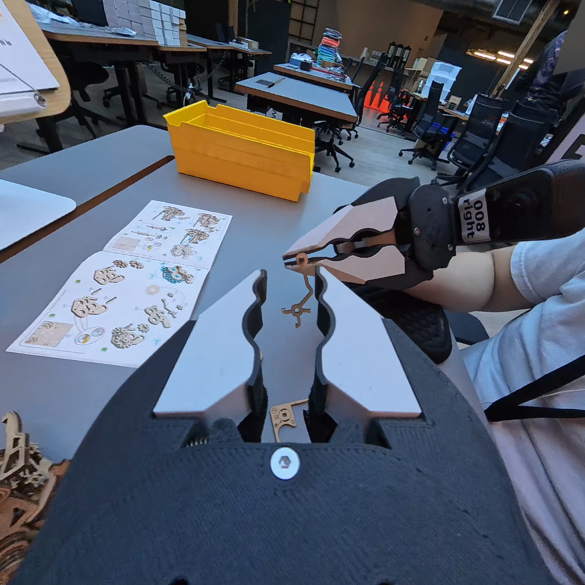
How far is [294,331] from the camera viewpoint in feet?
0.996

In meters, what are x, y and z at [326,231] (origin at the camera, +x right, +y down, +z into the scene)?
(0.024, -0.044, 0.178)

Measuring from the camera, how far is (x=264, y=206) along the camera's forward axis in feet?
1.656

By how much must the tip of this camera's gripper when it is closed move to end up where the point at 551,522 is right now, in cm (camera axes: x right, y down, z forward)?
(24.8, 23.4, 8.2)

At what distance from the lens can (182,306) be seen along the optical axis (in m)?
0.289

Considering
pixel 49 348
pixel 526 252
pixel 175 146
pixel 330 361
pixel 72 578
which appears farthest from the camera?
pixel 175 146

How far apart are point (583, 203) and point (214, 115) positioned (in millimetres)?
706

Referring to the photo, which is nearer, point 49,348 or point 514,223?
point 514,223

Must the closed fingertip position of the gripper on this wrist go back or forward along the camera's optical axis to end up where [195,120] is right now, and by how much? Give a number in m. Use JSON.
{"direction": "forward", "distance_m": 0.416}

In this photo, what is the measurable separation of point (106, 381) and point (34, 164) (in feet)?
1.557

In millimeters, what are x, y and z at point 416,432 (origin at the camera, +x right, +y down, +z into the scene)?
(30, 34, 59)

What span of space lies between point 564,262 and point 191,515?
1.477 ft

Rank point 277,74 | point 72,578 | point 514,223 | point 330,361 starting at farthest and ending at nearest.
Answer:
1. point 277,74
2. point 514,223
3. point 330,361
4. point 72,578

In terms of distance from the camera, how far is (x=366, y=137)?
4.513 meters

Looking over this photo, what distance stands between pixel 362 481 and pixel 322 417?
207 millimetres

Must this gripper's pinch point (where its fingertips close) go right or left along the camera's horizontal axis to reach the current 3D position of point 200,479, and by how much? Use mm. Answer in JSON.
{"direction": "left", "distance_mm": 17}

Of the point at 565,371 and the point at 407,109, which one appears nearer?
the point at 565,371

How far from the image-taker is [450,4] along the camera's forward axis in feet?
15.903

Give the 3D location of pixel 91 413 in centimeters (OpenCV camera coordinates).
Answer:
(-16.5, 9.9, 20.2)

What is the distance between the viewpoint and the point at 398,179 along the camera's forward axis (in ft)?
0.651

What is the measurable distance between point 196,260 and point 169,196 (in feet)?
0.649

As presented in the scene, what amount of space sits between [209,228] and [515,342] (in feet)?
1.566

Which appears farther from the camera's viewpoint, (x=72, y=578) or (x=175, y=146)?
(x=175, y=146)

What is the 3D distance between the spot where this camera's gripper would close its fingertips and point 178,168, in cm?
50.6

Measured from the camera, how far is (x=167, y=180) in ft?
1.631

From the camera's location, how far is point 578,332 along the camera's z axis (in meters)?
0.262

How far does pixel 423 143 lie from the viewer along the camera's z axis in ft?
14.058
